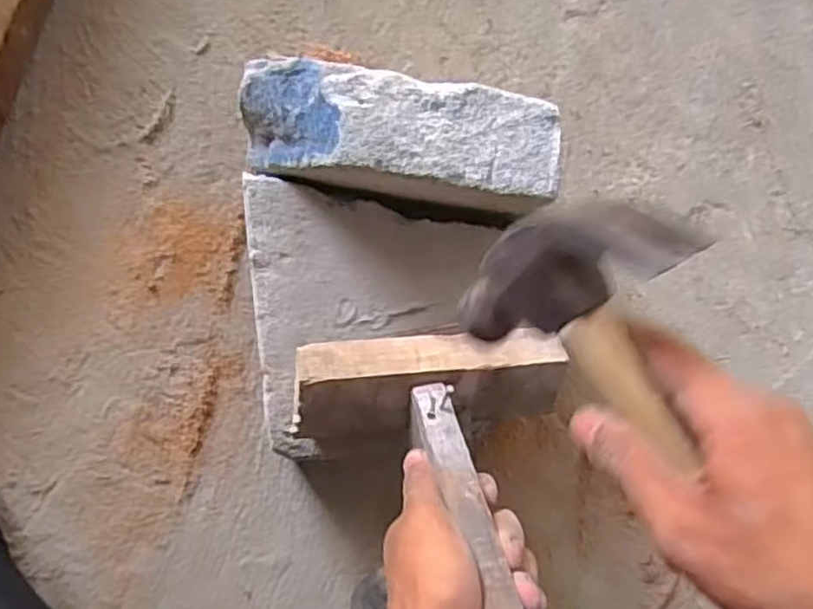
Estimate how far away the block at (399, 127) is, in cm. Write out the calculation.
Endpoints: (239, 109), (561, 157)
True size ≈ 20.0 cm
Size in the image = √((561 - 239)² + (157 - 109)²) = 326 px
Focal length ≈ 690 px
Depth = focal length × true size / size in the image = 690 × 20.0 / 326 = 42.3 cm
